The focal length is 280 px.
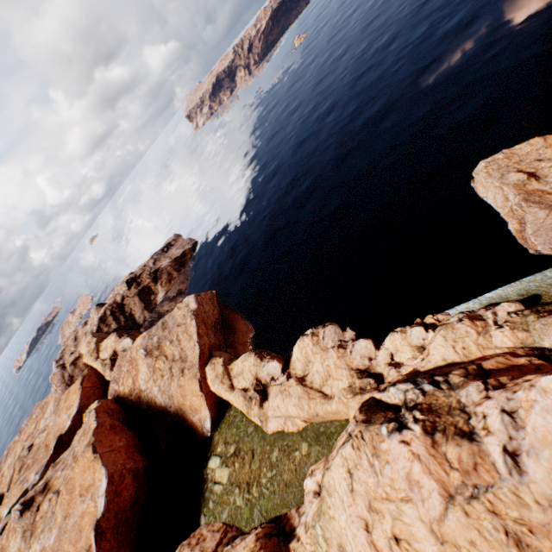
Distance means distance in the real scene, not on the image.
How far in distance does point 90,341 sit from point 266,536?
66.6 meters

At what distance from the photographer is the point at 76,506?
32562 mm

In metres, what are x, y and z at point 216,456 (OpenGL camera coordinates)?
(-7.33, -22.10, -33.75)

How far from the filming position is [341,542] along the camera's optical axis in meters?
16.7

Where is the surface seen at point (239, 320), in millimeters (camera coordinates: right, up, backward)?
(-6475, -7846, -48750)

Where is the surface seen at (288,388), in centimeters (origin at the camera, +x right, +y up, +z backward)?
(139, -1249, -3062)

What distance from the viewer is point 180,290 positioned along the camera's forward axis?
237 feet

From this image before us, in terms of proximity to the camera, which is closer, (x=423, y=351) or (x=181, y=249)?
(x=423, y=351)

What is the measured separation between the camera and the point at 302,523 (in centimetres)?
2106

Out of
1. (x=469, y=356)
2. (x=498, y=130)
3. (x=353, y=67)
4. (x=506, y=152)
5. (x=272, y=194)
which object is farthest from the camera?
(x=353, y=67)

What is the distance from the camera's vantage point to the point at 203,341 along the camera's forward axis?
42500 mm

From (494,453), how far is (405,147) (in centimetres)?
4164

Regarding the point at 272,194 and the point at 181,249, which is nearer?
the point at 272,194

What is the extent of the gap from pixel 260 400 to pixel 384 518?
61.4 ft

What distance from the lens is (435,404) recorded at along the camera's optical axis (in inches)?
669

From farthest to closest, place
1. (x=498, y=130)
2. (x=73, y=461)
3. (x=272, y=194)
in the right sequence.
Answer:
(x=272, y=194) → (x=73, y=461) → (x=498, y=130)

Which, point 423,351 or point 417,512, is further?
point 423,351

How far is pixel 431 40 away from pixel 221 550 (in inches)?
3222

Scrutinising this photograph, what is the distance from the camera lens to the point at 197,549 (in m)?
25.2

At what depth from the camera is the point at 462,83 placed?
136 feet

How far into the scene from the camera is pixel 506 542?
1309 centimetres

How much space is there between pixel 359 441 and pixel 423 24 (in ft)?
260

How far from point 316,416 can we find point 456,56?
59336mm
